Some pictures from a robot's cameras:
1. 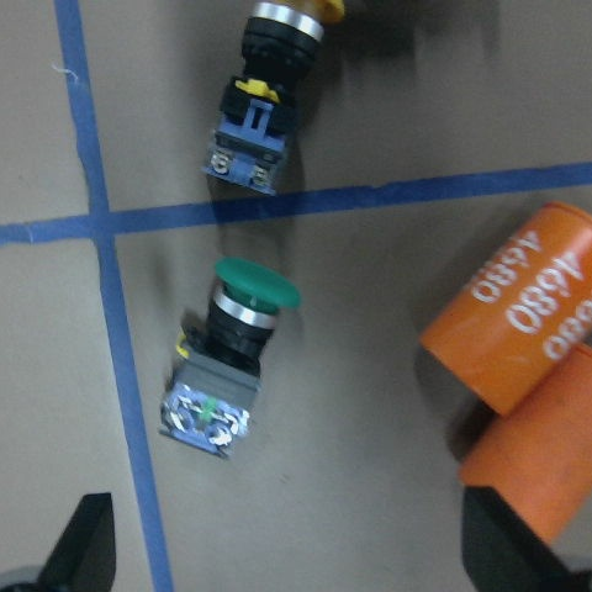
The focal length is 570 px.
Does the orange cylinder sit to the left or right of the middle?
right
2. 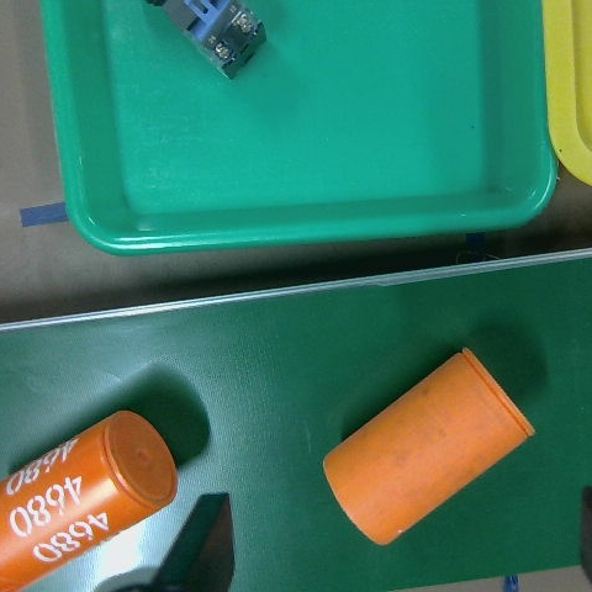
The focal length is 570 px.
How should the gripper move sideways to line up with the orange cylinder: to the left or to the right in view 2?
left
